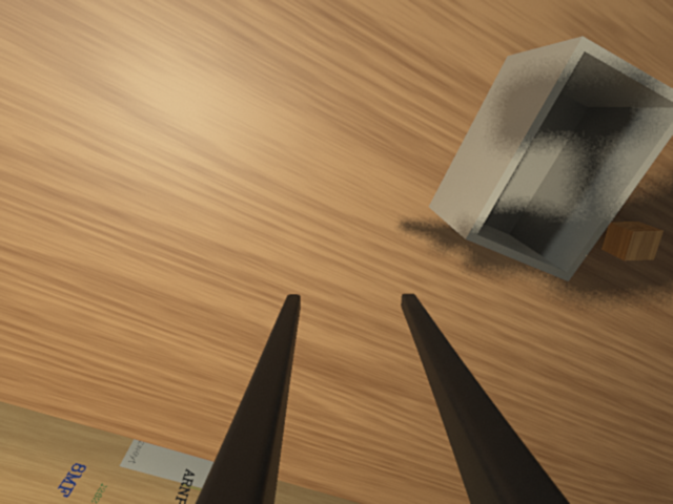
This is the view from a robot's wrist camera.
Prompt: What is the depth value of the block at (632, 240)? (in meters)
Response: 0.331

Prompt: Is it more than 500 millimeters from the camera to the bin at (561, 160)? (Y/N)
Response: N

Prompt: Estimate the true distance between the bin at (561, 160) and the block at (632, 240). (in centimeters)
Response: 10.2

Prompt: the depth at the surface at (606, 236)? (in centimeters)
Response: 35.8

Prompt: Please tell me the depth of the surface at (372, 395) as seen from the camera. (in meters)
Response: 0.417

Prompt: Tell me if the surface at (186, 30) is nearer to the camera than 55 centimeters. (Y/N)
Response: Y

